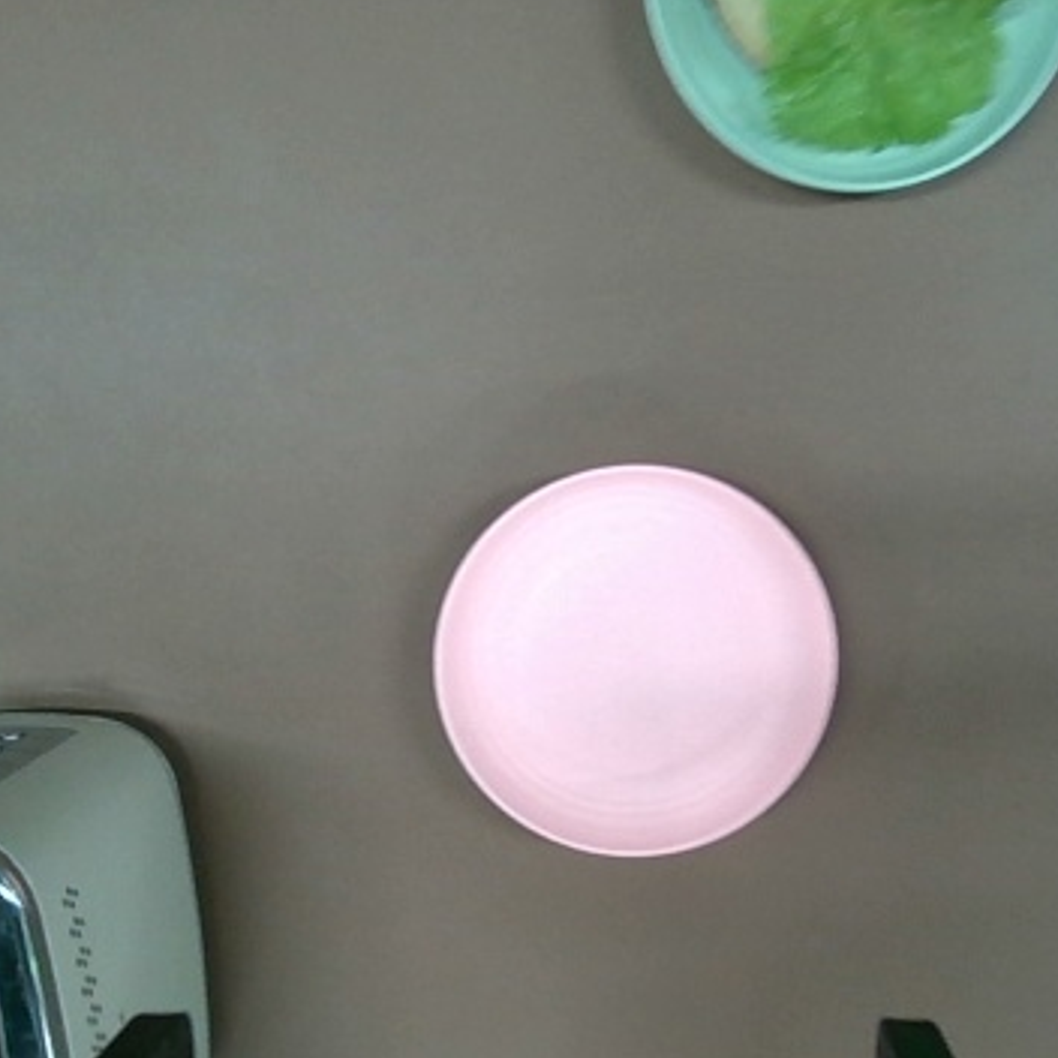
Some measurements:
[request] To blur out the part of the light blue plate near (713,79) for privacy, which half of the image should I blur, right or left?
[reply] Right
[request] After spinning the image half a turn, is the light blue plate near (713,79) on the right-hand side?
[reply] No
